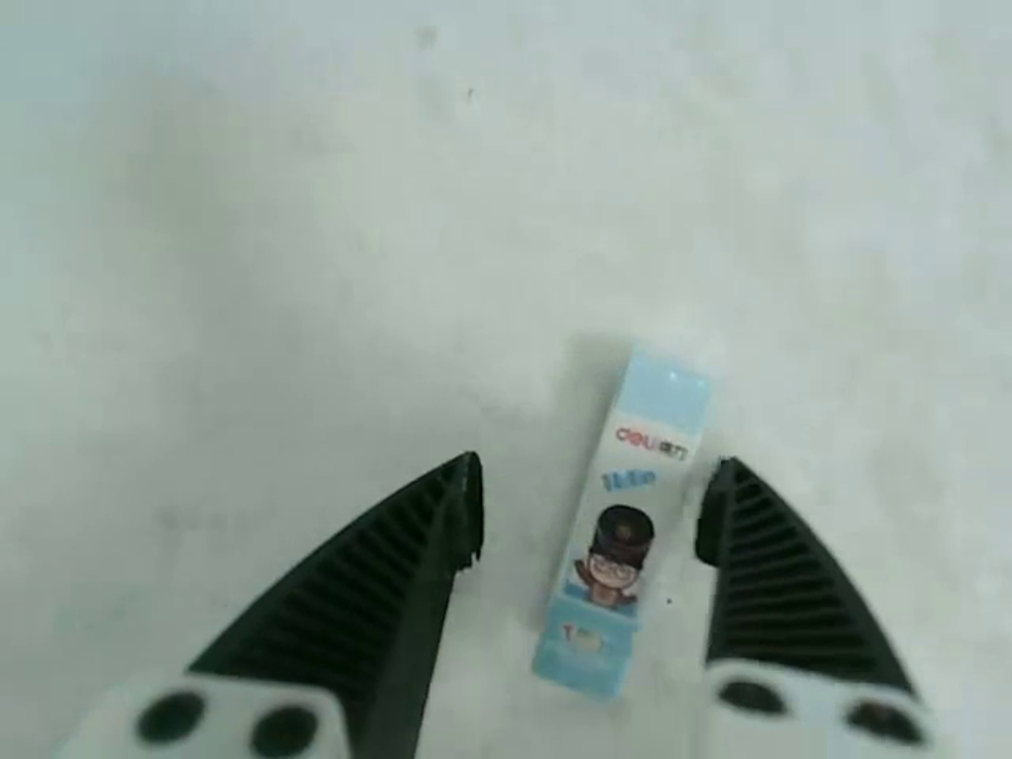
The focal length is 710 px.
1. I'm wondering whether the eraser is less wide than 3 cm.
yes
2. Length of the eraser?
7.2 cm
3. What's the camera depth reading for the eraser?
14.6 cm
